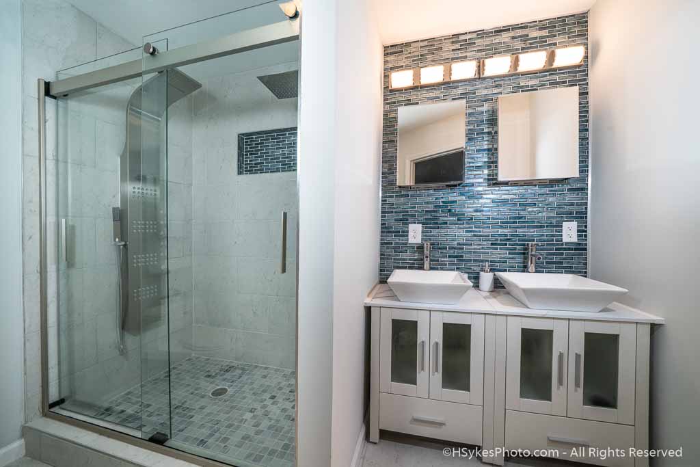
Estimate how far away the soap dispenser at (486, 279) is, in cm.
180.9
